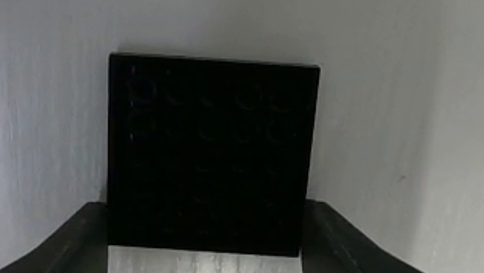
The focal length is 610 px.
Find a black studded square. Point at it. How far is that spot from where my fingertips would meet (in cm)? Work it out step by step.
Where the fingertips would meet: pixel (204, 214), depth: about 14.9 cm
Black studded square: pixel (210, 134), depth: about 14.2 cm
Ahead = object depth - fingertip depth = 14.2 - 14.9 = -0.7 cm
Right of the fingertips: about 0.1 cm
Down from the fingertips: about -2.0 cm
Total distance = sqrt(ahead^2 + right^2 + down^2) = sqrt((-0.7)^2 + 0.1^2 + (-2.0)^2) = 2.1 cm
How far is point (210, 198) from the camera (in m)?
0.146
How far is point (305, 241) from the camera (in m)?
0.133
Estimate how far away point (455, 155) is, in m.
0.143
